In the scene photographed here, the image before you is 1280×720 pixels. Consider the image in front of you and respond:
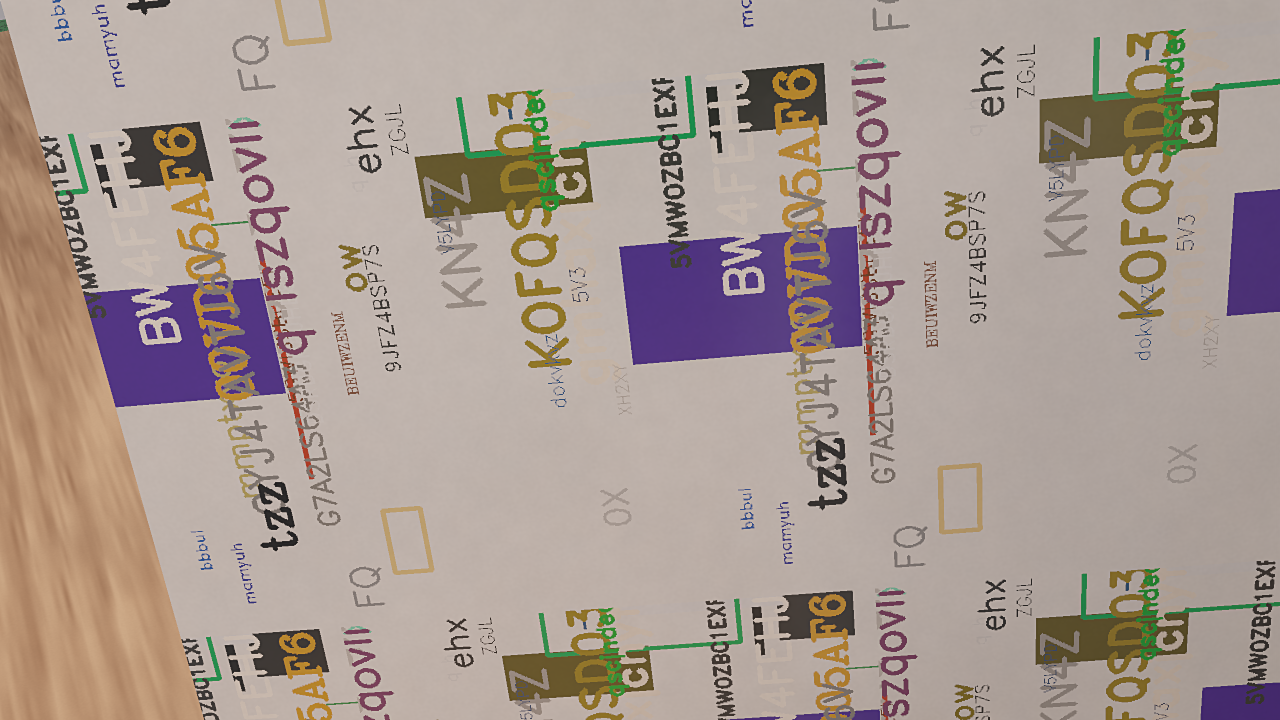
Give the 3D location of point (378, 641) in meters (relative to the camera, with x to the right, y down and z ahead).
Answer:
(-0.045, 0.049, 0.280)

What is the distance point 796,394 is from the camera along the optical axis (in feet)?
0.842

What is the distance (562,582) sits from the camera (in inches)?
10.78

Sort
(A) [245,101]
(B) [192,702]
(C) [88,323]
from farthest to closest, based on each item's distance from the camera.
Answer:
(C) [88,323], (B) [192,702], (A) [245,101]

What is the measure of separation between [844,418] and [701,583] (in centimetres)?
3.9

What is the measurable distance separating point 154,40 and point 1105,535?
0.168m

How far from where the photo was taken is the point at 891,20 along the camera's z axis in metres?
0.229

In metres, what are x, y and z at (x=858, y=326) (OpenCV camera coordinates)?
(0.034, -0.005, 0.251)

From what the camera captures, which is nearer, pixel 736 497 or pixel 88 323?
pixel 736 497

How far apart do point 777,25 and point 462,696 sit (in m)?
0.130

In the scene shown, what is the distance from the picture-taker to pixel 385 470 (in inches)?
10.42

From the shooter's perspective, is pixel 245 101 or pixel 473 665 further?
pixel 473 665

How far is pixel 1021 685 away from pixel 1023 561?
0.085 ft

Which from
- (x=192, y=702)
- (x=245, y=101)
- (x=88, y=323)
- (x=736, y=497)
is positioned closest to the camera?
(x=245, y=101)

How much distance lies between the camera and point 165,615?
52.1 cm

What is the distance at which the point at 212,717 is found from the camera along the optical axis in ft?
0.947

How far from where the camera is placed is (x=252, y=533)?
0.888ft

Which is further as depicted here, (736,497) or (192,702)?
(192,702)

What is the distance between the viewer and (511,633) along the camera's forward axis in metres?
0.279

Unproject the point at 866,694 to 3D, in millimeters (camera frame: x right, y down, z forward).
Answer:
(40, 58, 283)

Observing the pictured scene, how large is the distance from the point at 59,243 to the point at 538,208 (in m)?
0.660

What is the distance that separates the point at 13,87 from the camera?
44.27 inches

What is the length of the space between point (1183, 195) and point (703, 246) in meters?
0.071
